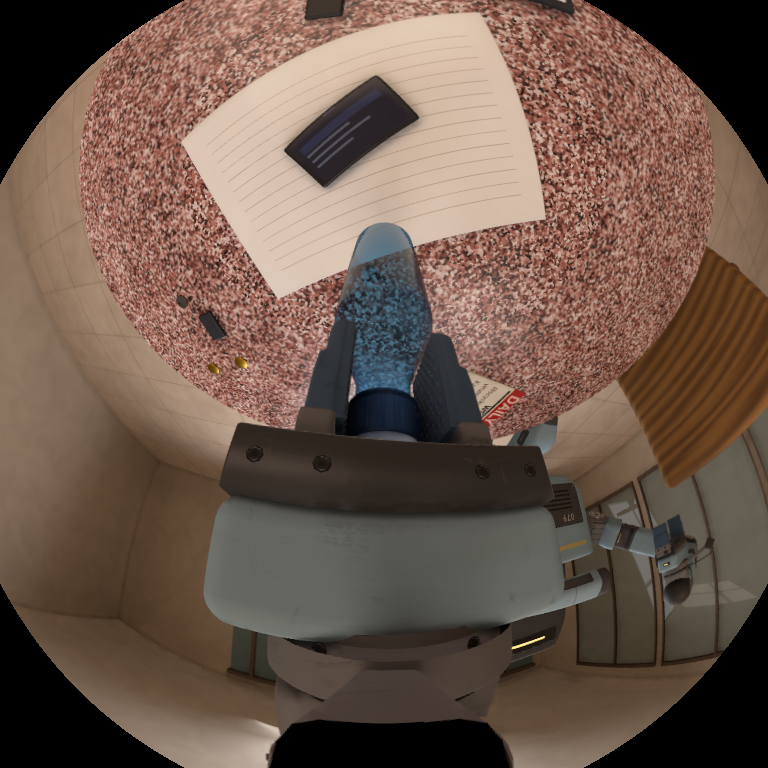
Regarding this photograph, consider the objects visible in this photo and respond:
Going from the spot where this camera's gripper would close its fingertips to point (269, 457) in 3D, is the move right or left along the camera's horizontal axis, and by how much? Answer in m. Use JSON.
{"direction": "left", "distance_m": 0.030}

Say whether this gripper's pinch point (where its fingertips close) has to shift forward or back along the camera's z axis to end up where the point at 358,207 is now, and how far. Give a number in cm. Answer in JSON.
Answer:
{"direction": "forward", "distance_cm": 13.2}

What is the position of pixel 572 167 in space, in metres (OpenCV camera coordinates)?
(0.238, -0.273, 0.184)

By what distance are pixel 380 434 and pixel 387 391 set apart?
0.066 ft

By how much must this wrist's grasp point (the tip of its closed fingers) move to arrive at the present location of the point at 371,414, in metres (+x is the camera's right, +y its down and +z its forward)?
(-0.007, 0.026, -0.028)

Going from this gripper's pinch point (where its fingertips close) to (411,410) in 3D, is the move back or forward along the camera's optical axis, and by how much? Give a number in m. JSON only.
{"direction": "back", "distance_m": 0.020}

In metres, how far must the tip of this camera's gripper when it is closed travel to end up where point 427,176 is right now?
0.249

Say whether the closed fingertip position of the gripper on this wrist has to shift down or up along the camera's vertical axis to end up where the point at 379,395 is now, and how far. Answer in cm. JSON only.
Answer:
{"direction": "down", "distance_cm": 1.9}

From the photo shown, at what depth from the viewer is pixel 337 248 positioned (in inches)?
11.96

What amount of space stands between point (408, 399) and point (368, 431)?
2.6 centimetres

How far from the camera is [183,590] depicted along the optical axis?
2.133m

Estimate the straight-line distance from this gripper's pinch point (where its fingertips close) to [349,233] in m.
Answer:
0.240

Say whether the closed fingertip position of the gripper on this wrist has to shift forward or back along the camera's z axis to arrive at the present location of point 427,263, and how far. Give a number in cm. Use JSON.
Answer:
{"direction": "forward", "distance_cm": 18.8}

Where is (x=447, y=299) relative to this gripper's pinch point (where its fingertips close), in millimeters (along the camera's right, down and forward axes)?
(90, -109, 227)

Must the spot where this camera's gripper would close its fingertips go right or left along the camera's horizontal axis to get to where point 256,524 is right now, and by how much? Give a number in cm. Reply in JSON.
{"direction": "left", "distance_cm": 3.0}

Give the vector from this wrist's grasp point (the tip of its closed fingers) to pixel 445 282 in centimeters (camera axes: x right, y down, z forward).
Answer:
(8.4, -12.7, 20.7)

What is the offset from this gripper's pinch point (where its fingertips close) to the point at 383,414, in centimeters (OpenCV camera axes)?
(-0.2, 2.6, -2.8)

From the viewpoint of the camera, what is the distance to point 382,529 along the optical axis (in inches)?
2.05

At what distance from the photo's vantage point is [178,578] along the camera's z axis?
2228 mm

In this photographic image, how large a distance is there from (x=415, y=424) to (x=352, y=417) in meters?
0.027
